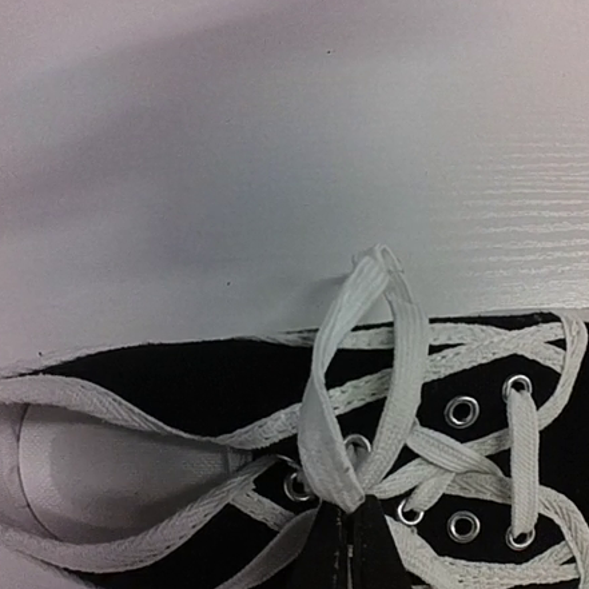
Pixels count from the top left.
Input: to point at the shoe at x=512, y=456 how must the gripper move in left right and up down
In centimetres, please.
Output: 4.0 centimetres right and 0.5 centimetres up should do it.
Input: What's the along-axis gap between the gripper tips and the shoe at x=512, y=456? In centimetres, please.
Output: 1.3 centimetres more.
